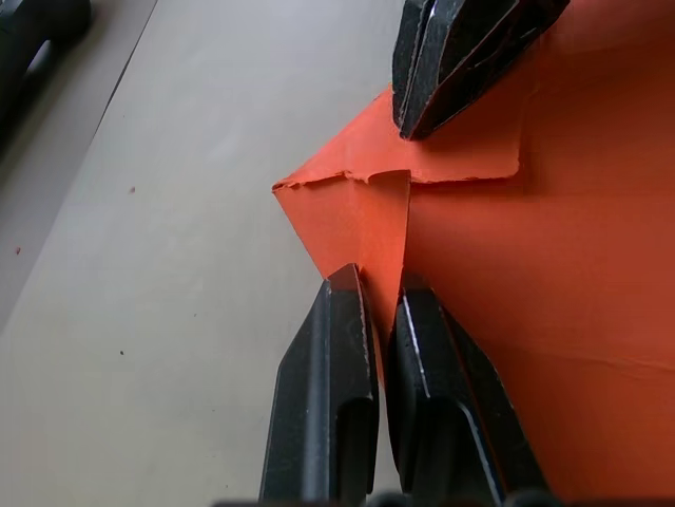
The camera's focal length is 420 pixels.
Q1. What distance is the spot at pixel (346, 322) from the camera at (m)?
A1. 0.069 m.

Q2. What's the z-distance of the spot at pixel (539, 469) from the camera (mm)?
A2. 56 mm.

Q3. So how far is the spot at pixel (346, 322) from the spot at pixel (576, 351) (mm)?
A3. 50 mm.

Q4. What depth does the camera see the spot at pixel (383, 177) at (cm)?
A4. 9.9 cm.

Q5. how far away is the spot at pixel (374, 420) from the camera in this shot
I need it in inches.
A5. 2.5 in.

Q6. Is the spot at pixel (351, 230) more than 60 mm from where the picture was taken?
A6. Yes.

